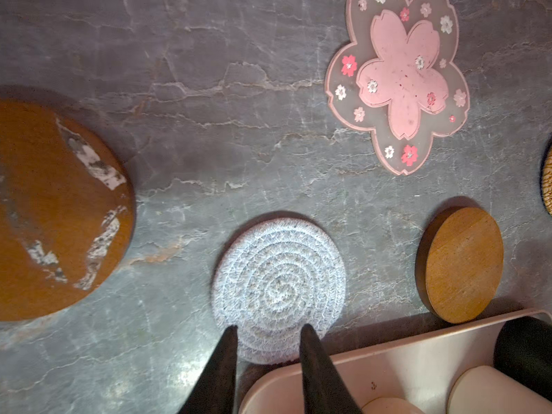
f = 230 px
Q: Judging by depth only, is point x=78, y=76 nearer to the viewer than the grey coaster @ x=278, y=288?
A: Yes
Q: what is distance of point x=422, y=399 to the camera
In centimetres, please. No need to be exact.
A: 24 cm or so.
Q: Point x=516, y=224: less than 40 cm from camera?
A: Yes
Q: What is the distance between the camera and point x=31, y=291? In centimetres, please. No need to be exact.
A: Approximately 12 cm.
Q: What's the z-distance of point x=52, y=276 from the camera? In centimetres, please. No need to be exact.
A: I'd estimate 13 cm.
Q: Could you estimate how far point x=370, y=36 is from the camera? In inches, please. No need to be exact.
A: Maybe 8 in.
